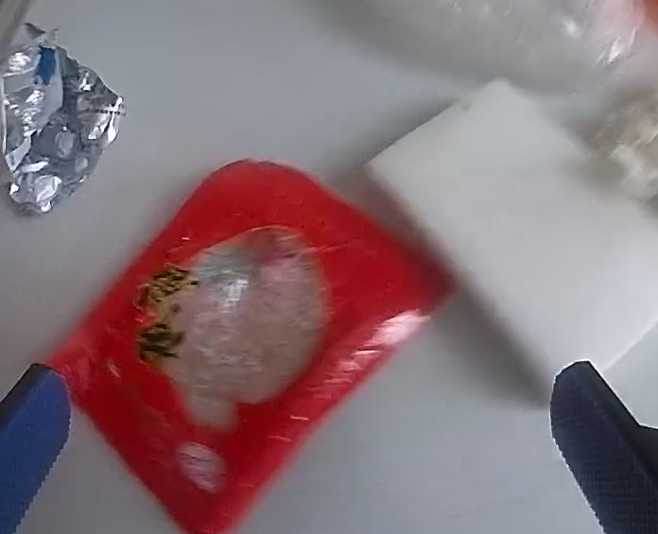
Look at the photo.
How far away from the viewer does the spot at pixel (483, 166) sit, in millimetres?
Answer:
183
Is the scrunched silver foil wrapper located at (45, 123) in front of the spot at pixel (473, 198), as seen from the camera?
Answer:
No
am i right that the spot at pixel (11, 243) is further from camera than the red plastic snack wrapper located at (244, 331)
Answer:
Yes
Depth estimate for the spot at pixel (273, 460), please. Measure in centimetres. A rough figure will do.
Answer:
17
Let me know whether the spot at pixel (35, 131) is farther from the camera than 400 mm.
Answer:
No
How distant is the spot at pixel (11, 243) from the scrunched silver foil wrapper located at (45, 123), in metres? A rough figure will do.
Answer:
0.06
